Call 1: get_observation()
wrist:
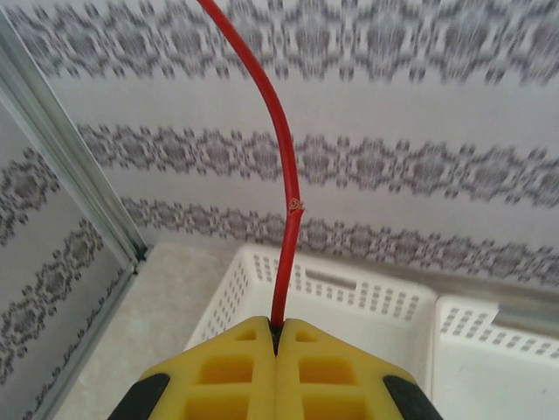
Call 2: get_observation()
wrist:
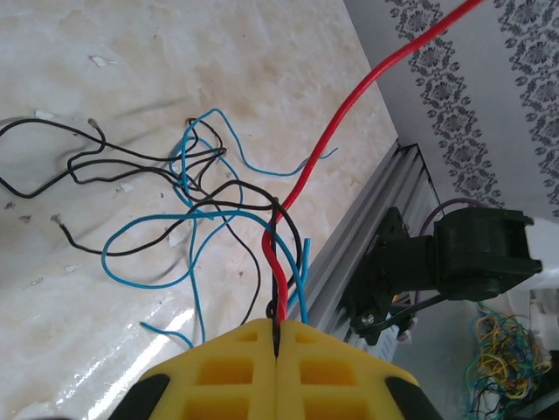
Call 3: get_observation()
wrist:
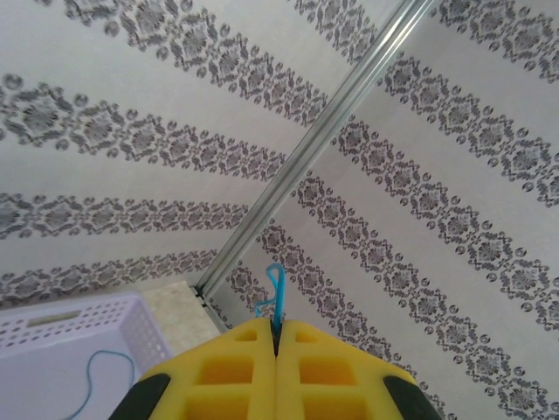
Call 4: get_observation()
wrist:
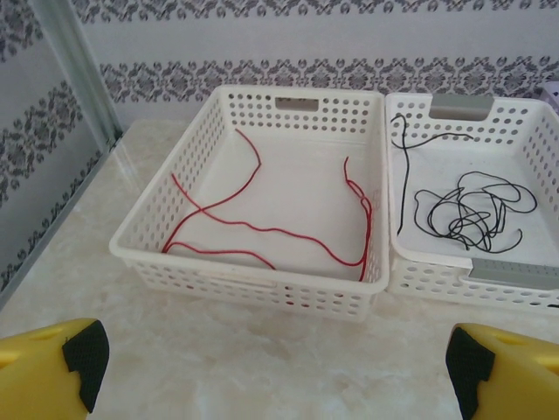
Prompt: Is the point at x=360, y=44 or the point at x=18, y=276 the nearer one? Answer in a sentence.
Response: The point at x=18, y=276 is closer.

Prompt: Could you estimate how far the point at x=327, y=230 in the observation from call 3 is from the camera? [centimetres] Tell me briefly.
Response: Depth: 68.3 centimetres.

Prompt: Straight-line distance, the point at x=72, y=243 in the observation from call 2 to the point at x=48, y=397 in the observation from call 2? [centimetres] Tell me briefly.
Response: Close to 7.2 centimetres.

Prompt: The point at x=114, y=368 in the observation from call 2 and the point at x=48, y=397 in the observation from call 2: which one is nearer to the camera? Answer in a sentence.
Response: The point at x=48, y=397 in the observation from call 2 is closest.

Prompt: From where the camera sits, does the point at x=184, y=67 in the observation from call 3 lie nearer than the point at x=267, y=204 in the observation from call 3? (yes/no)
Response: yes

